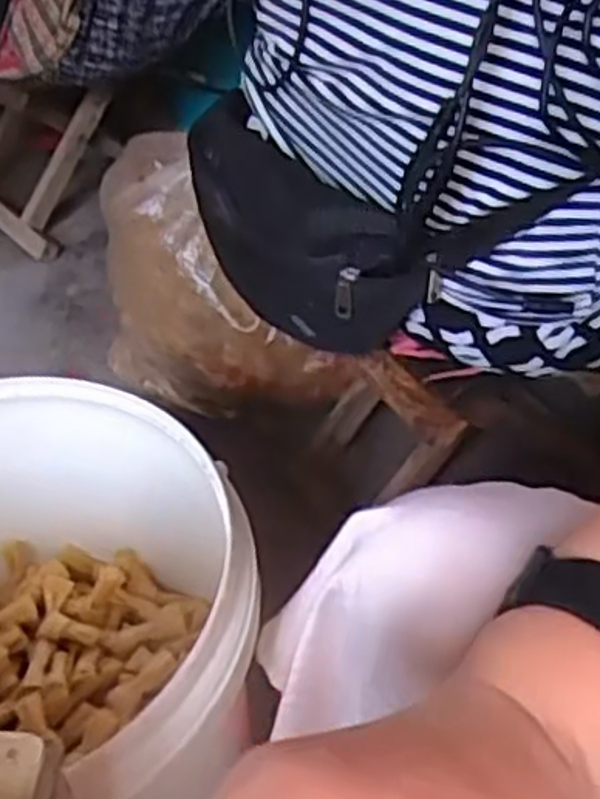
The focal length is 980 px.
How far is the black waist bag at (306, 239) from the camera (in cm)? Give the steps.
Opposite edges: (187, 138), (411, 313)
True span ≈ 21.7 cm
Apparent span = √((411 − 187)² + (313 − 138)²) = 284 px
Distance from the camera = focal length × true span / apparent span = 980 × 21.7 / 284 = 74.9 cm
